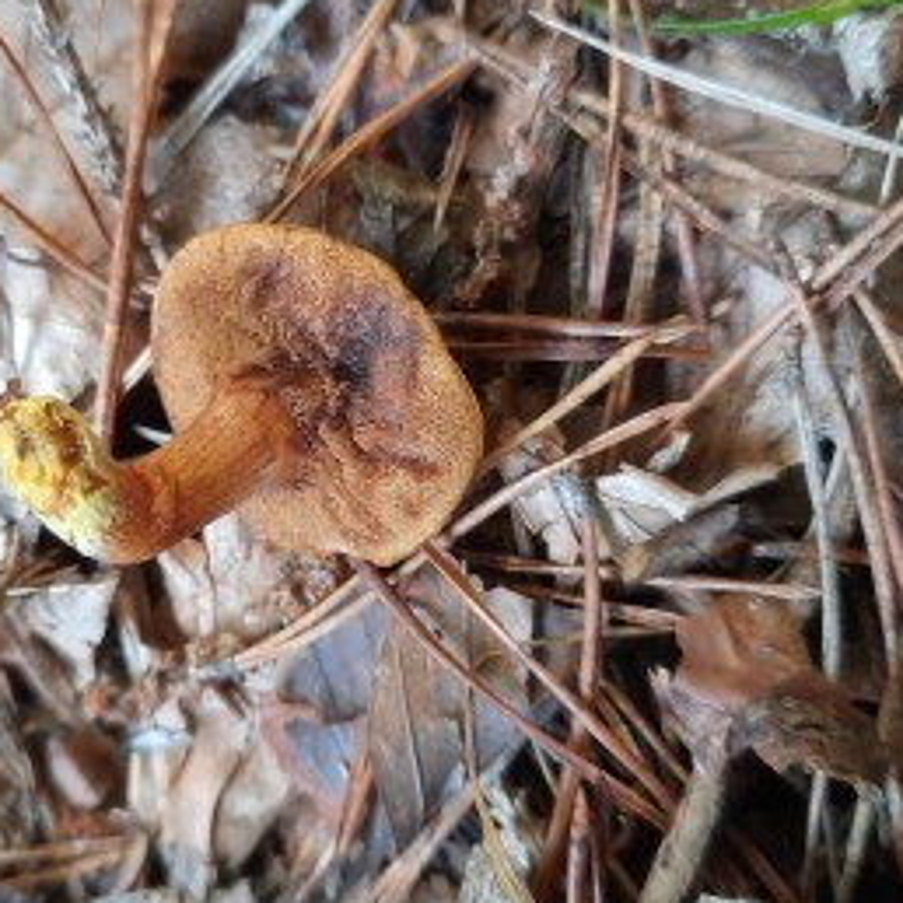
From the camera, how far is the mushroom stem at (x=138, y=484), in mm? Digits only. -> 158
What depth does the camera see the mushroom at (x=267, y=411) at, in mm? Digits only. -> 169
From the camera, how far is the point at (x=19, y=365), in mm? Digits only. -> 194
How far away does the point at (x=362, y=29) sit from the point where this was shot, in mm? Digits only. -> 182
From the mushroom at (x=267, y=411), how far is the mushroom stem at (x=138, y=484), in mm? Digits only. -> 20
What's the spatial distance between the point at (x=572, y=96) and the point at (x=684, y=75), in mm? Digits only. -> 15
